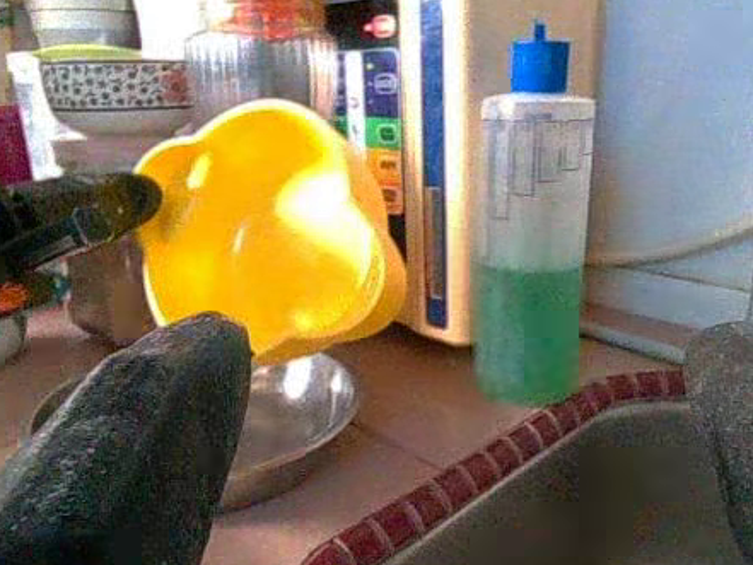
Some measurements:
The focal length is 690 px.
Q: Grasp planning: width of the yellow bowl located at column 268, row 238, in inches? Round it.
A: ~4 inches
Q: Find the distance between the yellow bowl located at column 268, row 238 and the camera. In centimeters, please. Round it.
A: ~33 centimeters
